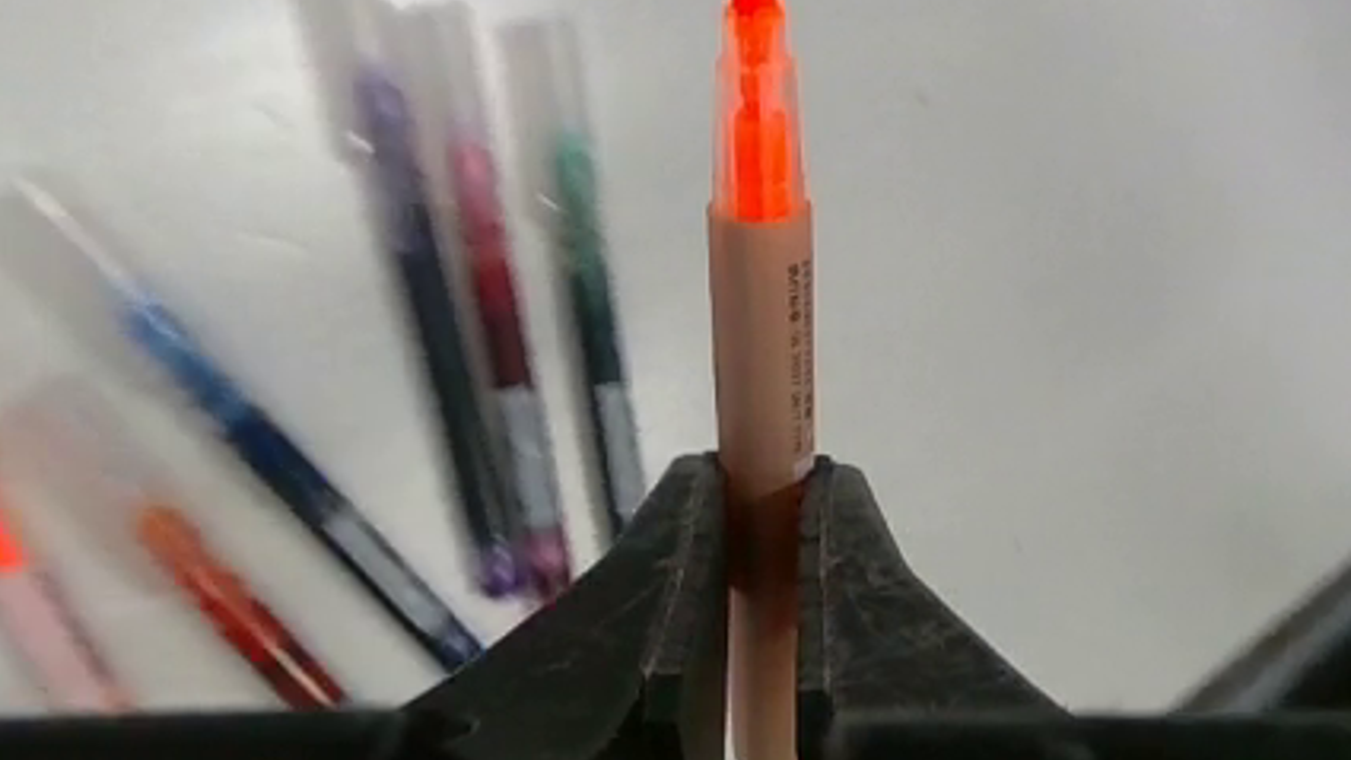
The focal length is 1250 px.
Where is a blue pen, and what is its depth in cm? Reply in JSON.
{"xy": [271, 456], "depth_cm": 24.0}
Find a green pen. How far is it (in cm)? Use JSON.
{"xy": [538, 46], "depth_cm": 27.6}
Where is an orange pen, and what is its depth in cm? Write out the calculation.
Position in the image: (764, 370)
Edges: (718, 369), (813, 368)
Apparent size = sqrt((813 - 718)**2 + (369 - 368)**2) = 95 px
Physical size ~ 1.0 cm
Depth = focal length * physical size / apparent size = 1250 * 1.0 / 95 = 13.2 cm
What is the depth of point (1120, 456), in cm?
38.1
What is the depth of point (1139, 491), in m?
0.386
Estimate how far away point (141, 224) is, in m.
0.232
